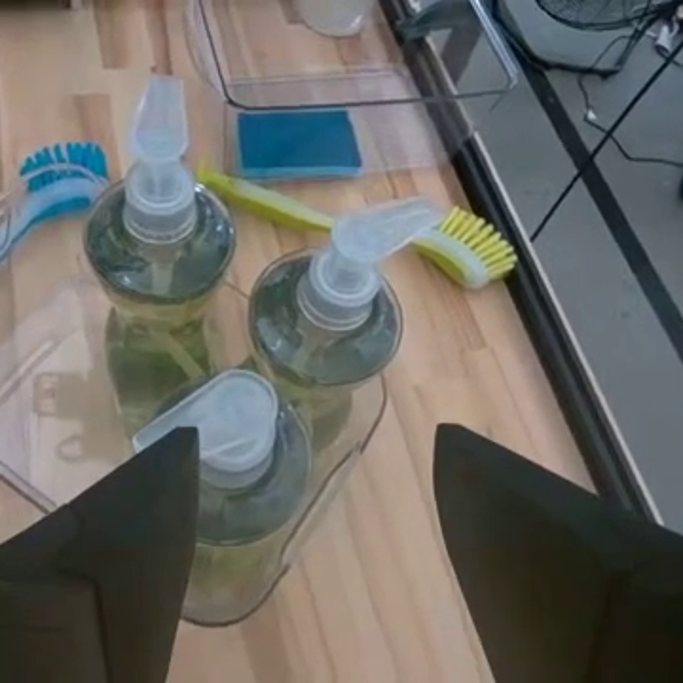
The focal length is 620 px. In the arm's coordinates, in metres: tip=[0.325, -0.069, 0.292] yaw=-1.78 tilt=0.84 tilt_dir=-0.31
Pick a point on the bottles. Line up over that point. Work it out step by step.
Bottles: pixel (230, 465)
Spot straight below the gripper: (258, 548)
Gap right in the image ~ -0.012 m
Gap up in the image ~ 0.019 m
Image right, in the arm's axes = (cos(yaw), sin(yaw)) = (cos(-1.78), sin(-1.78)) = (-0.208, -0.978)
Image up, in the arm's axes = (-sin(yaw), cos(yaw)) = (0.978, -0.208)
Move = gap right * image right + gap up * image up = -0.012 * (-0.208, -0.978) + 0.019 * (0.978, -0.208) = (0.021, 0.008) m
Target = tip + move = (0.325, -0.069) + (0.021, 0.008) = (0.346, -0.061) m
Distance to move = sqrt(0.021**2 + 0.008**2) = 0.022 m
Lined up already (within 0.02 m)? 0.022 >= 0.02, so no
